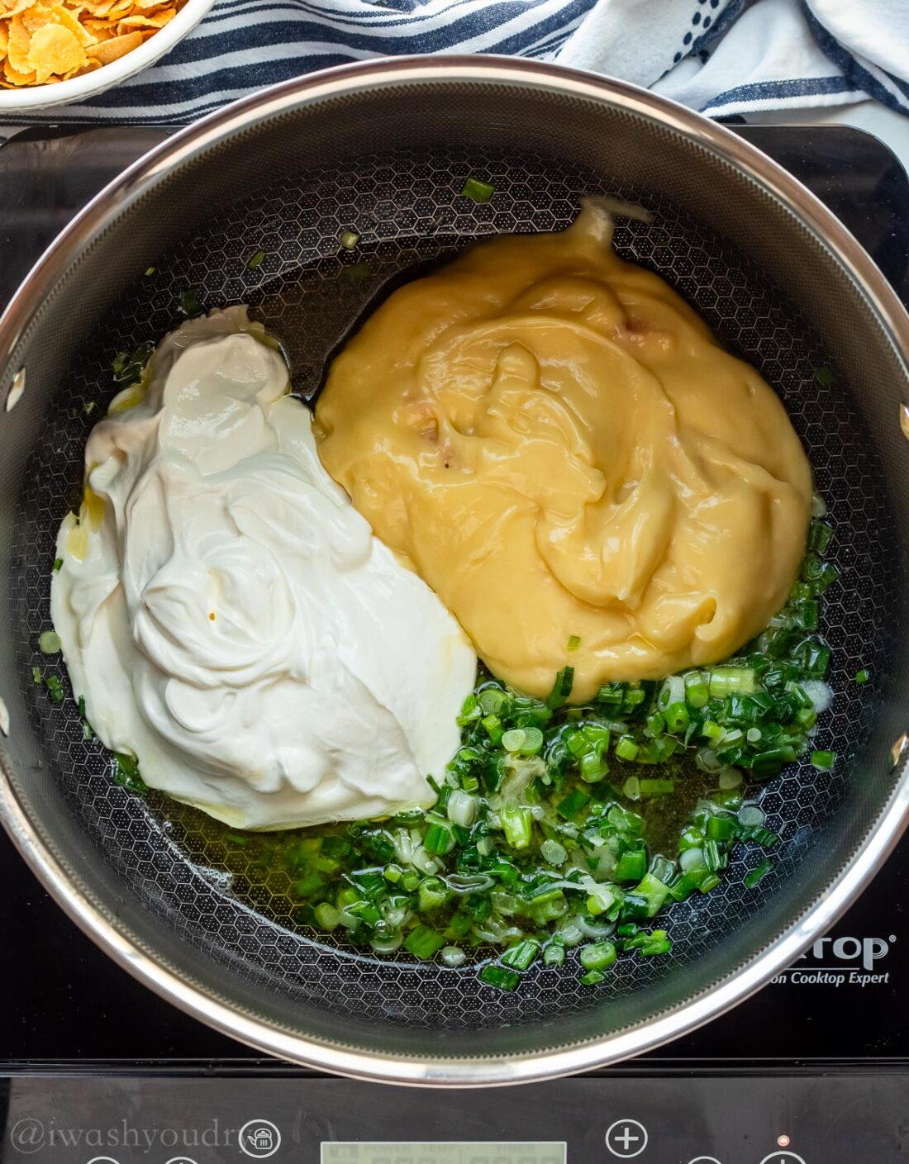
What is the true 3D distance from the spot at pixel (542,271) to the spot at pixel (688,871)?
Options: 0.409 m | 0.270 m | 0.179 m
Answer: 0.179 m
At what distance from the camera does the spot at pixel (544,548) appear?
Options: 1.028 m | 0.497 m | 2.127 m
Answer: 0.497 m
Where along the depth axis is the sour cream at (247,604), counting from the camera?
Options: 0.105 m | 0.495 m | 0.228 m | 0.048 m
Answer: 0.495 m
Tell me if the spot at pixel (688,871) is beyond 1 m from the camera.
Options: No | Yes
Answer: No
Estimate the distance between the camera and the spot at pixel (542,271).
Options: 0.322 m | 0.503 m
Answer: 0.503 m
